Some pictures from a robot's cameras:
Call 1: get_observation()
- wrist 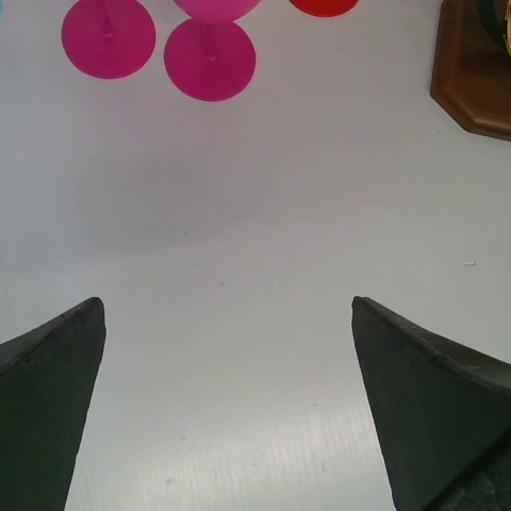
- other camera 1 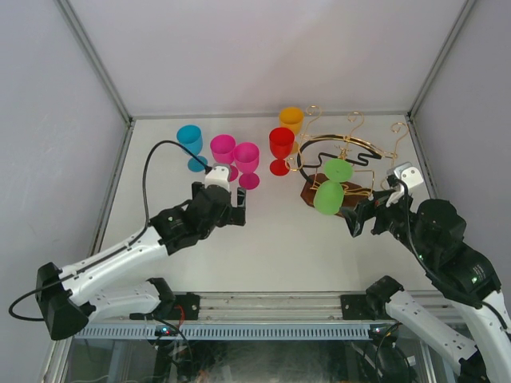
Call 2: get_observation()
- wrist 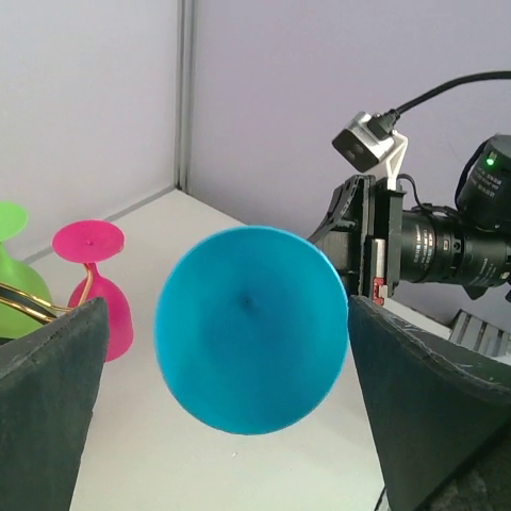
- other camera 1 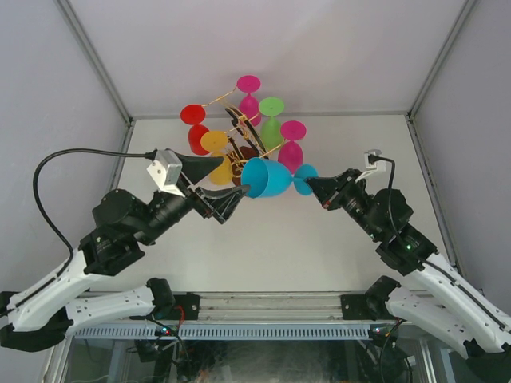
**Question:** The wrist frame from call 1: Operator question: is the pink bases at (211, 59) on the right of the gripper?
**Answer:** No

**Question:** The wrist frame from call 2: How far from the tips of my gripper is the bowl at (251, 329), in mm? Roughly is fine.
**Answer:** 46 mm

